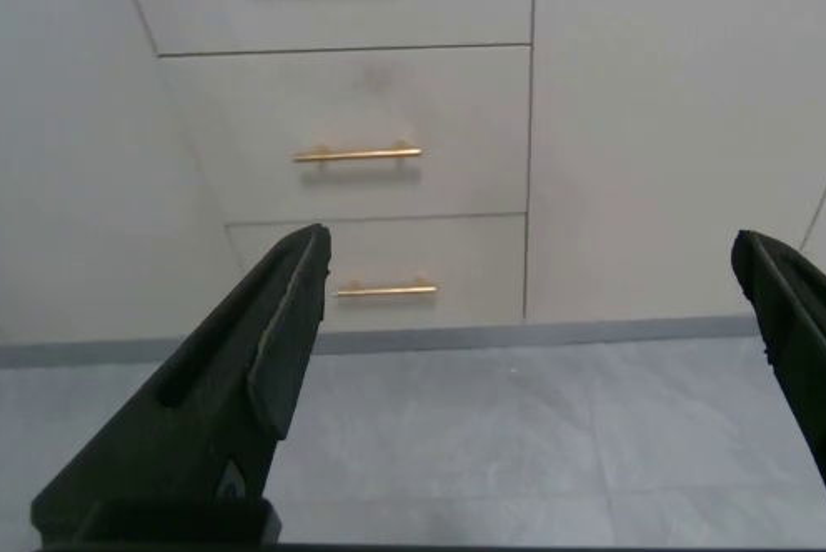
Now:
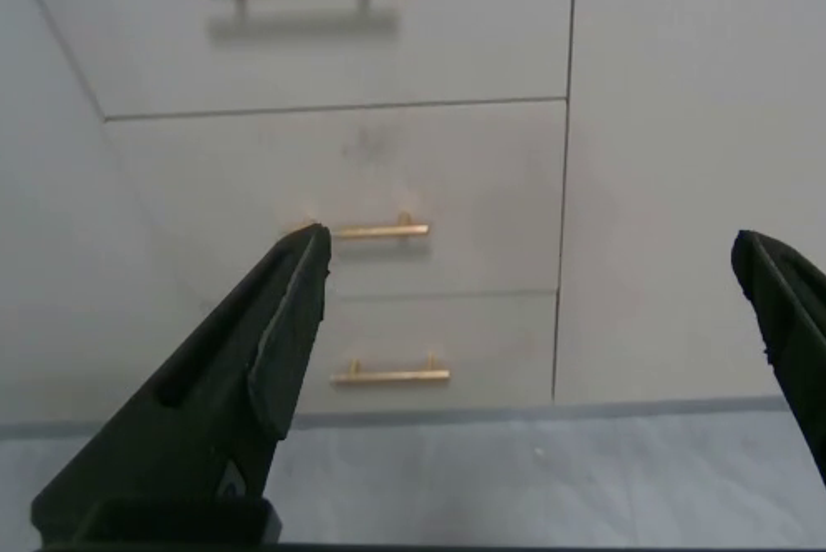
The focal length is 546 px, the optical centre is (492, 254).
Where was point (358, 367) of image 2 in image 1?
[357, 292]
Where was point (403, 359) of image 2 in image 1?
[396, 284]
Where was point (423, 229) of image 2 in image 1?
[417, 151]
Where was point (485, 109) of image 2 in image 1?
[466, 52]
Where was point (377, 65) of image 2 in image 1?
[381, 13]
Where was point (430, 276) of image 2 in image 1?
[420, 201]
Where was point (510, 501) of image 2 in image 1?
[488, 406]
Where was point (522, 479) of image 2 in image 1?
[498, 389]
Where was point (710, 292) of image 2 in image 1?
[654, 220]
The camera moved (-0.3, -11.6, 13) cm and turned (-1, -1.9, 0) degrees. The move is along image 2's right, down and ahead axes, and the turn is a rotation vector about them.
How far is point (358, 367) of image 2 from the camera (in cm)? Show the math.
In image 1: (357, 292)
Lens distortion: small
With the camera's turn undone = (357, 292) rotated by (1, 1.9, 0) degrees = (376, 282)
Disparity in y = 282 - 367 = -85 px
Pixels from centre = 282 - 254 = 28 px
Depth = (focal length * move down - pixels from centre * move ahead) / disparity = (546 * (-11.6) - 28 * 13) / (-85) = (-6333.6 - 364) / (-85) = -6697.6 / (-85) = 78.8 cm
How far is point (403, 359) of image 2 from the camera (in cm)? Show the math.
In image 1: (396, 284)
Lens distortion: small
With the camera's turn undone = (396, 284) rotated by (1, 1.9, 0) degrees = (415, 274)
Disparity in y = 274 - 359 = -85 px
Pixels from centre = 274 - 254 = 20 px
Depth = (focal length * move down - pixels from centre * move ahead) / disparity = (546 * (-11.6) - 20 * 13) / (-85) = (-6333.6 - 260) / (-85) = -6593.6 / (-85) = 77.6 cm
